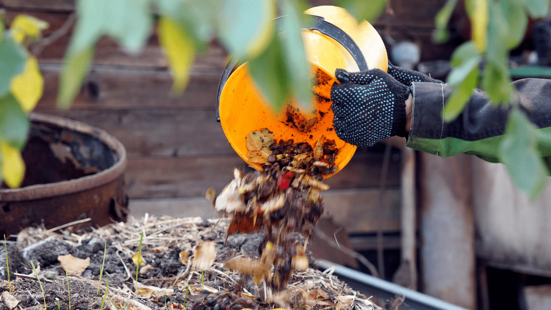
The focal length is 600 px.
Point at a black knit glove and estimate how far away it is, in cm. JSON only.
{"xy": [368, 106], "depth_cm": 83.2}
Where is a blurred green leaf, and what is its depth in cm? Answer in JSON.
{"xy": [523, 155], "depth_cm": 42.0}
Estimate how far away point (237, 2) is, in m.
0.398
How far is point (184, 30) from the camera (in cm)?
40.1
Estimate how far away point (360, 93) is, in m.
0.819
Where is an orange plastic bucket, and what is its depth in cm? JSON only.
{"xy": [323, 63], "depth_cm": 84.5}
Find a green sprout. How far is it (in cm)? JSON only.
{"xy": [138, 258], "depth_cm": 86.0}
